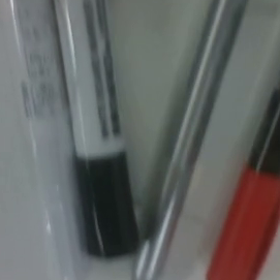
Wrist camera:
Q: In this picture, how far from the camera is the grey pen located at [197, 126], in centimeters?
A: I'd say 18.6 centimeters.
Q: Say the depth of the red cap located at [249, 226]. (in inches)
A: Roughly 7.5 inches.
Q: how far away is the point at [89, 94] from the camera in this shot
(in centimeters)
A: Maybe 17.3 centimeters.
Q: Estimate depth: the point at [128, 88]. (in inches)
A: 7.4 inches.
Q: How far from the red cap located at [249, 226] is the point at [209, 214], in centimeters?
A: About 1.4 centimeters, straight-line.
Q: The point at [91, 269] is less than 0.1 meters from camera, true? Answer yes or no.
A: No.
